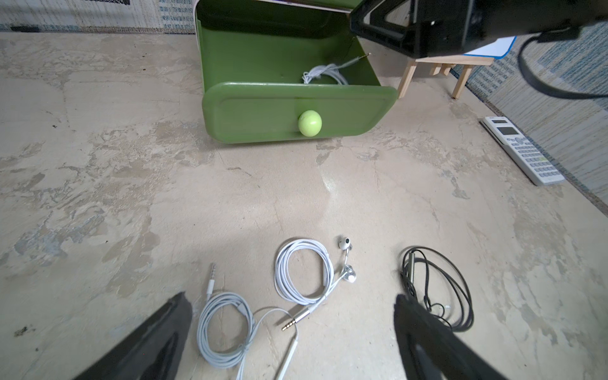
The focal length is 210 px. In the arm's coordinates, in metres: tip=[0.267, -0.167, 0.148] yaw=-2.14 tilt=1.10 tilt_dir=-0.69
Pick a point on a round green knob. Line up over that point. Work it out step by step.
Round green knob: at (309, 122)
Going straight down, the gripper lands at: (263, 327)
Error right in the image ≈ 0.020 m
Error up in the image ≈ 0.148 m
Image right, in the arm's axes = (cos(yaw), sin(yaw)) = (cos(-2.14), sin(-2.14)) = (-0.539, -0.842)
Image up, in the arm's axes = (-sin(yaw), cos(yaw)) = (0.842, -0.539)
Move = error right × image right + error up × image up = 0.020 × (-0.539, -0.842) + 0.148 × (0.842, -0.539) = (0.114, -0.097) m
Goal = tip + move = (0.267, -0.167) + (0.114, -0.097) = (0.381, -0.264) m
Length of the move = √(0.114² + (-0.097)²) = 0.150 m
Lined up before moving (within 0.02 m)? 0.150 ≥ 0.02, so no
